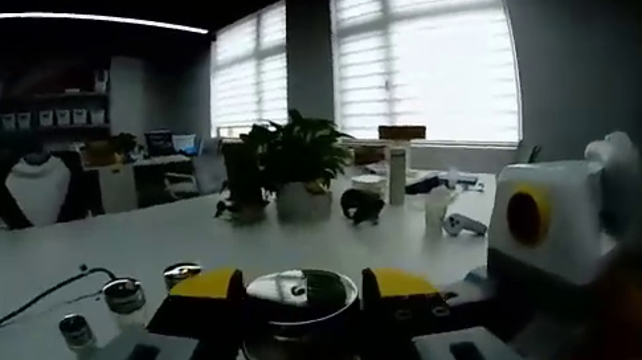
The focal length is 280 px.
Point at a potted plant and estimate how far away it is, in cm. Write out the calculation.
Location: (301, 154)
Opposite edges: (288, 122), (328, 214)
Size in the image = sqrt((328 - 288)^2 + (214 - 122)^2) = 100 px
Actual size: about 34.2 cm
Depth = focal length * actual size / size in the image = 280 * 34.2 / 100 = 95.8 cm
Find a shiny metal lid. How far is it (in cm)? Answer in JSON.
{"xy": [291, 297], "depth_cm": 8.8}
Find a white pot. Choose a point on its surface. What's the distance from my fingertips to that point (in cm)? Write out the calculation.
Where the fingertips would meet: pixel (299, 255), depth: about 12.4 cm
White pot: pixel (298, 204), depth: about 91.0 cm
Forward = object depth - fingertip depth = 91.0 - 12.4 = 78.6 cm
Right of the fingertips: about -1.8 cm
Down from the fingertips: about 13.7 cm
Straight-line distance = sqrt(forward^2 + right^2 + down^2) = sqrt(78.6^2 + (-1.8)^2 + 13.7^2) = 79.8 cm
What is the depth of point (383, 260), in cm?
58.9
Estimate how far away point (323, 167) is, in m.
0.927
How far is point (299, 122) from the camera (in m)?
0.941
